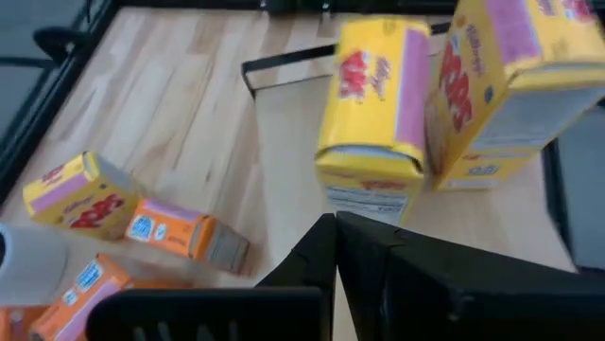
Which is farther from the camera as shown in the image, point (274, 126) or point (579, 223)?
point (579, 223)

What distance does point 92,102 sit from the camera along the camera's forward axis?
0.505m

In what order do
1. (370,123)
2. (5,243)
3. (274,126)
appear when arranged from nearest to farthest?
1. (370,123)
2. (274,126)
3. (5,243)

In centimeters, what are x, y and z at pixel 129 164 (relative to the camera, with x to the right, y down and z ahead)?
(-25.9, -1.3, 45.0)

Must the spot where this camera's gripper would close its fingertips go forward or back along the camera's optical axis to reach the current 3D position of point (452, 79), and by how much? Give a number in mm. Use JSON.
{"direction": "forward", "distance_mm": 71}

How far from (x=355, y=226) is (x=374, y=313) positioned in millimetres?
28

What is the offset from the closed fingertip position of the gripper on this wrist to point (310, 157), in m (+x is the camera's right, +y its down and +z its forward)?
(-0.005, -0.032, 0.148)

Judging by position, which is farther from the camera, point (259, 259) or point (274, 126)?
point (259, 259)

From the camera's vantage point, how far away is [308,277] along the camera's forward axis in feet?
0.199

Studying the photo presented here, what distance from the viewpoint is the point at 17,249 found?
0.343m

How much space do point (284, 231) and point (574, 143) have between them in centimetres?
41.9

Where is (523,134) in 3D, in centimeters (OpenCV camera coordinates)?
(10.9, -1.9, 15.1)

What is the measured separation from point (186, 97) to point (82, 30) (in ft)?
0.875

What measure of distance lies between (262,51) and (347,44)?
425mm

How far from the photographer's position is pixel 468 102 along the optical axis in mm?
160

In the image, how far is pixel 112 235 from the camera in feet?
1.240

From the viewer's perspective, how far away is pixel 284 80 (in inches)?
18.73

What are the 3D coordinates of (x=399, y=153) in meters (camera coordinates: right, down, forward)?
(0.029, -0.006, 0.095)

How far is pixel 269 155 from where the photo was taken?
0.860 ft

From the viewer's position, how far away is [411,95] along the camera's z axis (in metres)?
0.105

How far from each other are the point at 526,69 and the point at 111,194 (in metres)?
0.365

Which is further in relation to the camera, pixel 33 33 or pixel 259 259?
pixel 33 33

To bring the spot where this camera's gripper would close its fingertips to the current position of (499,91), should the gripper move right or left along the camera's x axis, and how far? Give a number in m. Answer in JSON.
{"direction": "right", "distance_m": 0.072}

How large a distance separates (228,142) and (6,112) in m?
0.383

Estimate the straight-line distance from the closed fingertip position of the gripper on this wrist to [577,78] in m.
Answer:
0.109

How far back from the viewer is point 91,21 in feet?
1.858

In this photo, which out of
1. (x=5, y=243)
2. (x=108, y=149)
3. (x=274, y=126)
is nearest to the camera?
(x=274, y=126)
